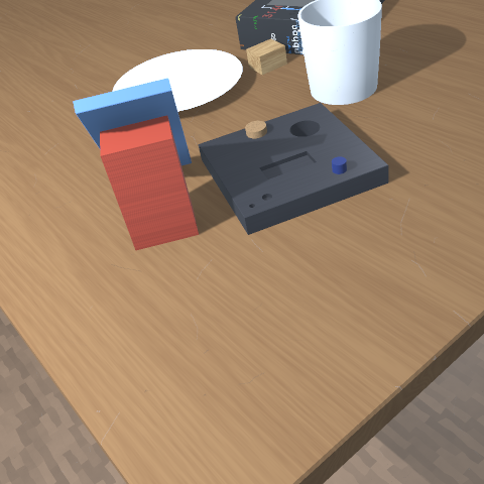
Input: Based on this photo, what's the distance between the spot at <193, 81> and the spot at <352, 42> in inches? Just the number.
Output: 9.7
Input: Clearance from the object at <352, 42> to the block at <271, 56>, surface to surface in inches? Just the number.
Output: 2.7
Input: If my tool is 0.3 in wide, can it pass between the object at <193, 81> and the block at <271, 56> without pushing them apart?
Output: Yep
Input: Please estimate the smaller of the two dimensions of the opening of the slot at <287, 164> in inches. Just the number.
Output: 0.9
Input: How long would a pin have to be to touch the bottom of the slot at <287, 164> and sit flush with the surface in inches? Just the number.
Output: 0.2
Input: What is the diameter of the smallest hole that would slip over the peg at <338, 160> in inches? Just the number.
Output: 0.6
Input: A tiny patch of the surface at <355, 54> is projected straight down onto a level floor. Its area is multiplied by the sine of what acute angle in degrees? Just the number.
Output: 4
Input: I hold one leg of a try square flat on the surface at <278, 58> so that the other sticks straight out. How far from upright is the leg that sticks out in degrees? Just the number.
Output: 90
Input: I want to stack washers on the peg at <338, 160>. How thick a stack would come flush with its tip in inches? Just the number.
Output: 0.4
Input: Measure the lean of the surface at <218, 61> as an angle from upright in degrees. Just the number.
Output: 69
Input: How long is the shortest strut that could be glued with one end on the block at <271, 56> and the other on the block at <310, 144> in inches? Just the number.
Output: 5.9
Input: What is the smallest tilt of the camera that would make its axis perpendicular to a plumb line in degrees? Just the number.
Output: 41
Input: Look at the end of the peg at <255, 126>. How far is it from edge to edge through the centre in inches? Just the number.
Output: 0.9
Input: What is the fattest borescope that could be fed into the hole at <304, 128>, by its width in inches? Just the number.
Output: 1.3
